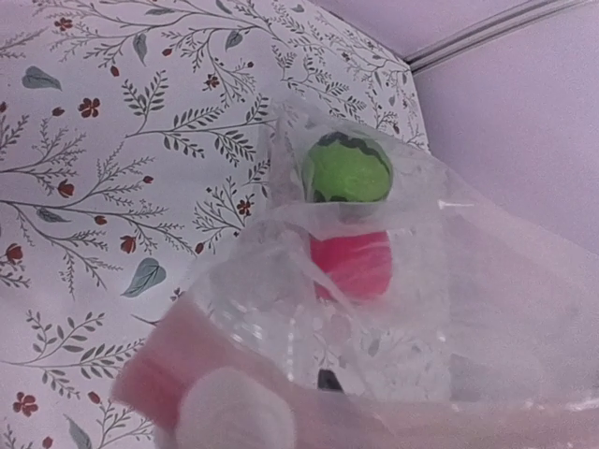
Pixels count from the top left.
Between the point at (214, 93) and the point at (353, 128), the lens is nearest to the point at (214, 93).
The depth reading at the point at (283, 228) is 25 cm.
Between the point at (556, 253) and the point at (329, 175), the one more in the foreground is the point at (329, 175).
